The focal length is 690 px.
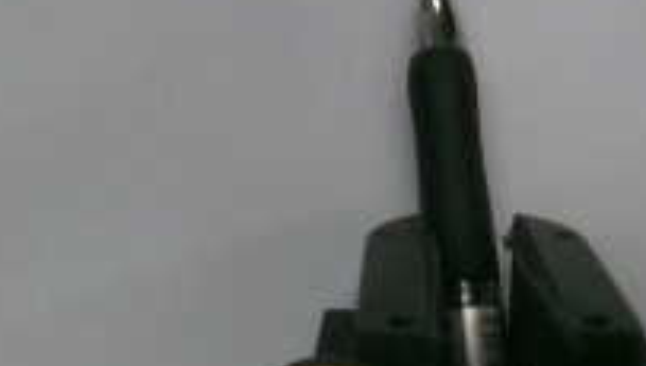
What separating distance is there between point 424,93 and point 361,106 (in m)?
0.024

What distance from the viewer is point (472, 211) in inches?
3.58

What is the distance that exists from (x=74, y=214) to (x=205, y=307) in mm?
28

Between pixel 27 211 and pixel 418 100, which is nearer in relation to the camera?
pixel 418 100

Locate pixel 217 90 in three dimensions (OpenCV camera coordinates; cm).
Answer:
(-1.8, -1.6, 12.7)

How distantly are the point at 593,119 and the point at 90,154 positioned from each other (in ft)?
0.288

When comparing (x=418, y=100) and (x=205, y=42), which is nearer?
(x=418, y=100)

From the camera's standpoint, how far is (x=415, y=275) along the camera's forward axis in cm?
8.1

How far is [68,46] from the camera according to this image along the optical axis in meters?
0.133

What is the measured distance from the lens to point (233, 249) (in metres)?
0.117

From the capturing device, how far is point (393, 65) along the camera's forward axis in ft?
0.407

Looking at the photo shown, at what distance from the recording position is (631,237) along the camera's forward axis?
0.110 meters

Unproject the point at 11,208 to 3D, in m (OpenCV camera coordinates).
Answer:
(-0.053, 0.005, 0.125)

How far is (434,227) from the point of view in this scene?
0.092 m

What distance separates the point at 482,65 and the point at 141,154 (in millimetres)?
62

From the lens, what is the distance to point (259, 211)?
11.9cm

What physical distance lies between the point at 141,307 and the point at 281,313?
0.076 feet

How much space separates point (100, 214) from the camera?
0.122 meters

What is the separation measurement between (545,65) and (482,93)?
0.013 metres

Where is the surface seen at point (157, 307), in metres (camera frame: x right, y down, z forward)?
(-0.027, 0.021, 0.116)
